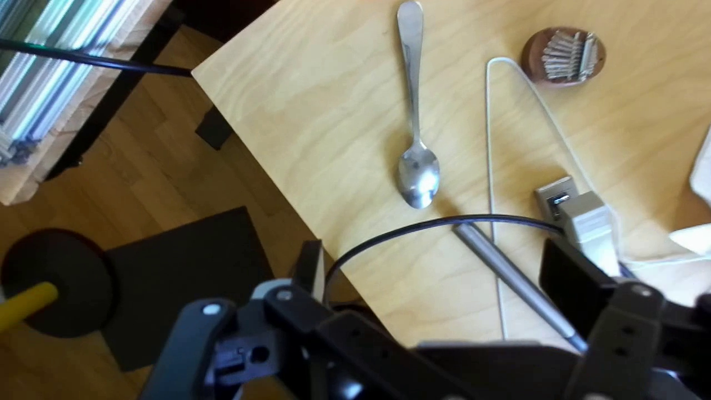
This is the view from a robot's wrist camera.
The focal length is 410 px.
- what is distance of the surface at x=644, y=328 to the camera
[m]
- Somewhere near 0.093 m.
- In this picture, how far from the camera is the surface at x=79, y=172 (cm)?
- Close to 121.7 cm.
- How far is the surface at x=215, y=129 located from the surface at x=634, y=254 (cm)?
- Just about 95.2 cm.
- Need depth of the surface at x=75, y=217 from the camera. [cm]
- 125.1 cm, roughly.
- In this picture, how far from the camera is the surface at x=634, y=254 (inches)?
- Somewhere near 16.7 in.
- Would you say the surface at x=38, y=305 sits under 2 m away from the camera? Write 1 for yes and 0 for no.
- 1
